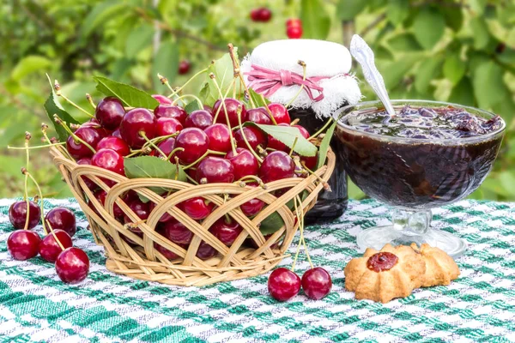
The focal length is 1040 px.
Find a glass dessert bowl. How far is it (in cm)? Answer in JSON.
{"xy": [417, 164], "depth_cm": 74.9}
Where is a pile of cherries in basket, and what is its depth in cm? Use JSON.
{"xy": [195, 155], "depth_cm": 69.8}
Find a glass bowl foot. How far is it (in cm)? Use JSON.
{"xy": [410, 237], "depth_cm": 80.7}
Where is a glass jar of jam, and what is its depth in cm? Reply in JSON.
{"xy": [307, 98], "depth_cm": 81.6}
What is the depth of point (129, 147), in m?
0.73
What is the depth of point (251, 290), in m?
0.72
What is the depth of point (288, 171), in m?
0.71
